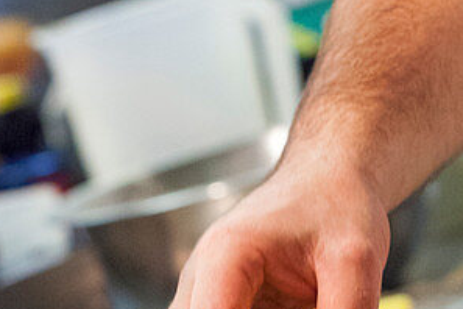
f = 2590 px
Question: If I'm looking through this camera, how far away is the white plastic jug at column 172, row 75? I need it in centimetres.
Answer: 194.0 cm.

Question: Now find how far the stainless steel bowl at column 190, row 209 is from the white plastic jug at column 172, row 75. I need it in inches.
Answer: 9.9 in.

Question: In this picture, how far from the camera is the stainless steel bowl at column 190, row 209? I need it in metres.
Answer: 1.721 m.

